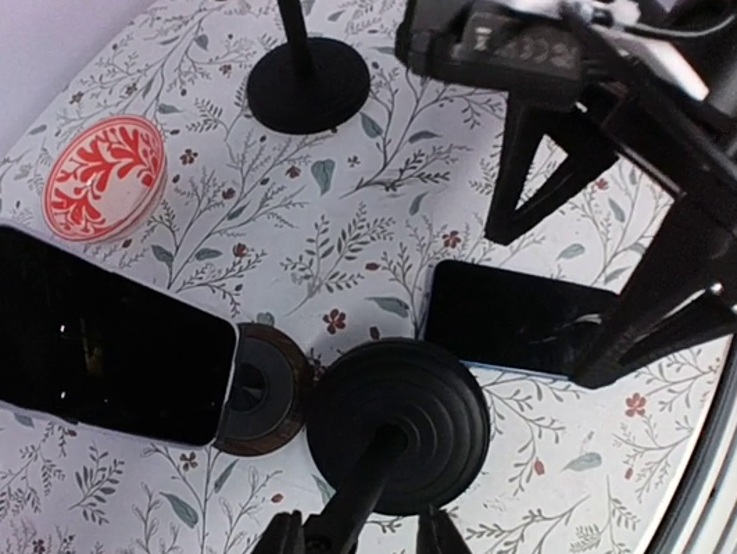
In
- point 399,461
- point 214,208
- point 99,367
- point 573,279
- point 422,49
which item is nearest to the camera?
point 422,49

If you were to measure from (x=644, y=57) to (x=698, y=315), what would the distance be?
3.58 inches

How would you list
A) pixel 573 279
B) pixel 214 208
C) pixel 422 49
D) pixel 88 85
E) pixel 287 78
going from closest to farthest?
pixel 422 49 < pixel 573 279 < pixel 214 208 < pixel 287 78 < pixel 88 85

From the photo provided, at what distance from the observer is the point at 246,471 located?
29.7 centimetres

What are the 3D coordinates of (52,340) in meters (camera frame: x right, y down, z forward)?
(-0.134, 0.026, 0.168)

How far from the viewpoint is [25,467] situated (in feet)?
0.978

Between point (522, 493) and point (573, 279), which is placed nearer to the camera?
point (522, 493)

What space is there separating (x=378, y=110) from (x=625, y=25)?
0.306 meters

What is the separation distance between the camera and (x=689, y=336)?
142 millimetres

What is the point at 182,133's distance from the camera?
0.398m

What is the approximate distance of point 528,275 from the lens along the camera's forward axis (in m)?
0.324

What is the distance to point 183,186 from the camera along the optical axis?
37.7 centimetres

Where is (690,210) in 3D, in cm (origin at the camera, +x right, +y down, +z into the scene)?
(9.0, -1.9, 11.1)

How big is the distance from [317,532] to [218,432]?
125 mm

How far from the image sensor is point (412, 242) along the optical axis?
349 mm

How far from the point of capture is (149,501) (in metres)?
0.290

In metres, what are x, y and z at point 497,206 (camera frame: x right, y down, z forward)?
(0.063, -0.035, 0.224)

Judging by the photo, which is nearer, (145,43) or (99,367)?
(99,367)

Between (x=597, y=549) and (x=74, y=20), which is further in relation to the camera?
(x=74, y=20)

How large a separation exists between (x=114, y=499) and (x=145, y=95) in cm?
37.6

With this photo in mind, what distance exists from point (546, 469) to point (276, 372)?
0.639 feet

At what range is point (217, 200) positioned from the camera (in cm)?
37.0

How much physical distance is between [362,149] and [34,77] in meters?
0.393
